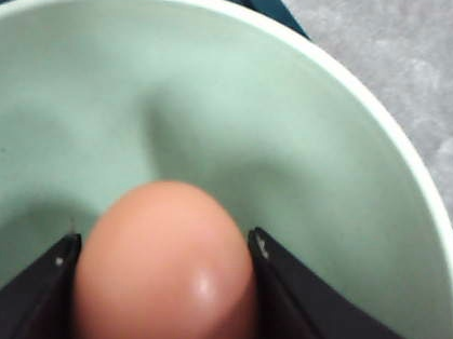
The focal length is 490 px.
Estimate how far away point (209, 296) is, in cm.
9.8
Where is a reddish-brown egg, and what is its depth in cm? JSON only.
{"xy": [165, 310], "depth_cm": 9.6}
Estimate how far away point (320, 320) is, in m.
0.085
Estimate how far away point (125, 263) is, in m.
0.102
